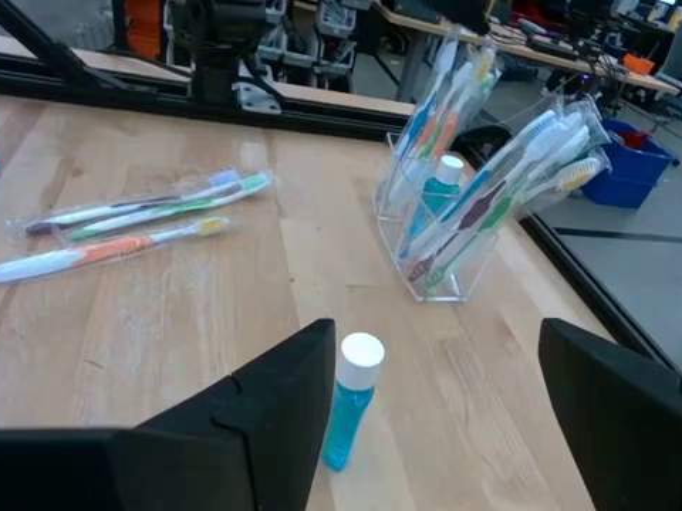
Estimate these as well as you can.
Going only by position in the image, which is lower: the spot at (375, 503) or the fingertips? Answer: The spot at (375, 503)
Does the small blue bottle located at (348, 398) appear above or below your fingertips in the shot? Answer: Below
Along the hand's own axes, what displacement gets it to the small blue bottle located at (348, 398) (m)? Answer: Left by 0.033 meters / down by 0.095 meters / forward by 0.100 meters
